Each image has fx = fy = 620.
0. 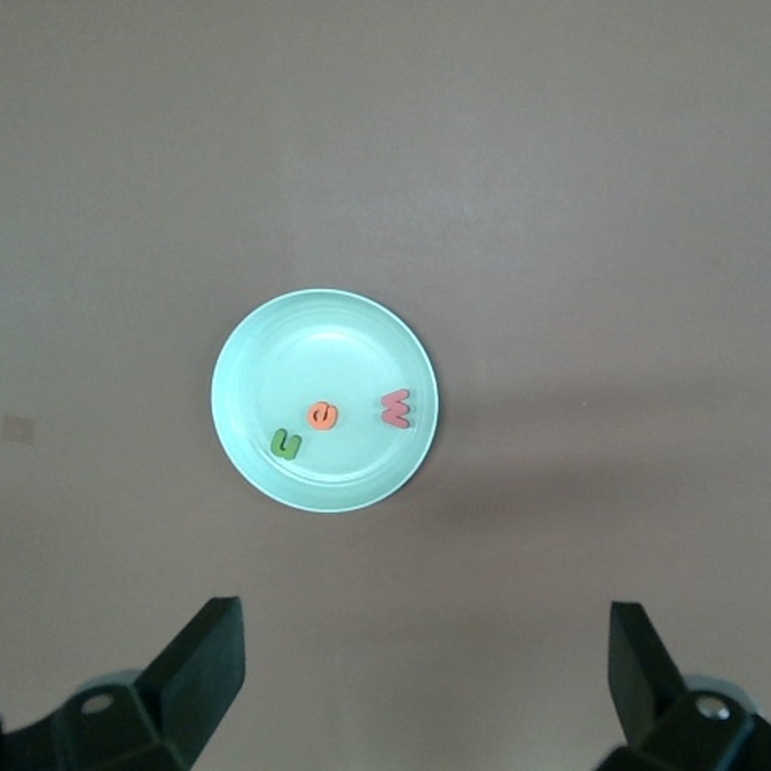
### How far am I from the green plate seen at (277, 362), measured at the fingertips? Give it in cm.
43.7

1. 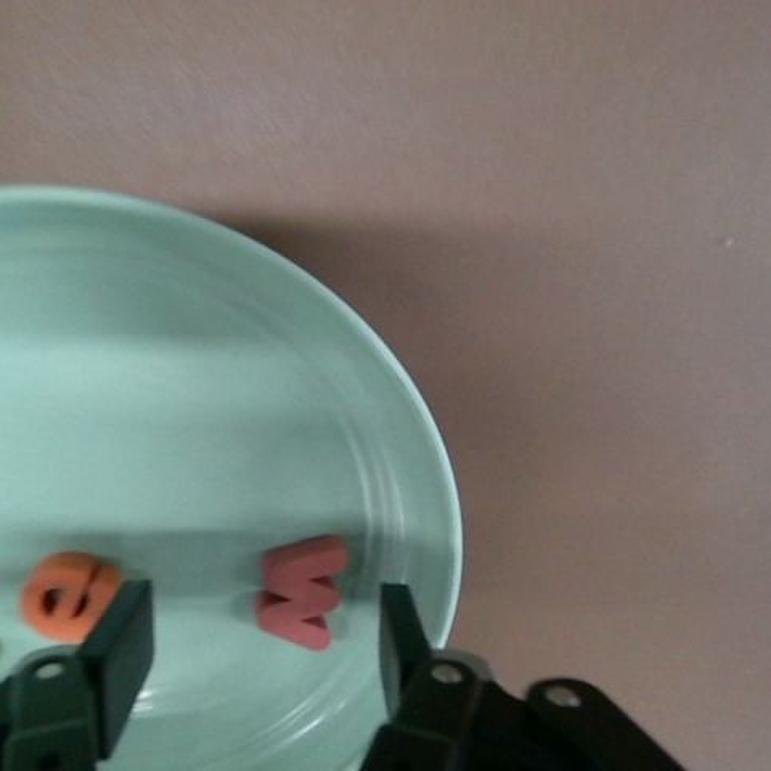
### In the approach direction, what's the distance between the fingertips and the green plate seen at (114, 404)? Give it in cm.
1.1

